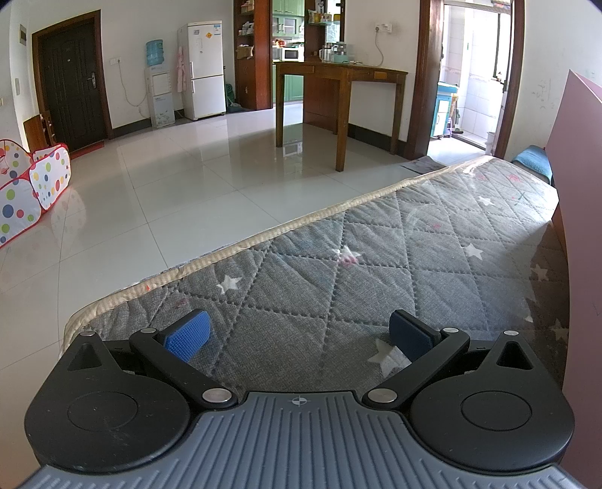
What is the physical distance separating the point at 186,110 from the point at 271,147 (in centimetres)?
215.7

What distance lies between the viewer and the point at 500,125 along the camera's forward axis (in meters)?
1.586

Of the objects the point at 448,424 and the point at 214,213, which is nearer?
the point at 448,424

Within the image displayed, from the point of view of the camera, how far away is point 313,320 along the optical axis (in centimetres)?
16.2

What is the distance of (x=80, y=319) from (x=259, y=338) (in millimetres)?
129

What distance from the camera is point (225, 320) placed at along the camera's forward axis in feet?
0.529

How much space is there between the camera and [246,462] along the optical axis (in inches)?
1.58

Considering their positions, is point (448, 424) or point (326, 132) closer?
point (448, 424)

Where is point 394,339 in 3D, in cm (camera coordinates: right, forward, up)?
(5.0, 13.9, -4.6)

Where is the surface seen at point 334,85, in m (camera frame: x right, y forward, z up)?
(0.361, 2.592, 1.737)

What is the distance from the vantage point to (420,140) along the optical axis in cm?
219.9

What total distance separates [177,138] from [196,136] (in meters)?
0.241

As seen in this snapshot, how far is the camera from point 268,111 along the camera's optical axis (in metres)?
3.746

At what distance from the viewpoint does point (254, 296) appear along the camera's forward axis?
0.176m

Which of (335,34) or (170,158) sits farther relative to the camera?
(335,34)

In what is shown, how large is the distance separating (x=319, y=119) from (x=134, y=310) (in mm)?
3245

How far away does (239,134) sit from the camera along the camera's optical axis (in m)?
2.855

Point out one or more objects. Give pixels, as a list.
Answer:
- pink panel (575,180)
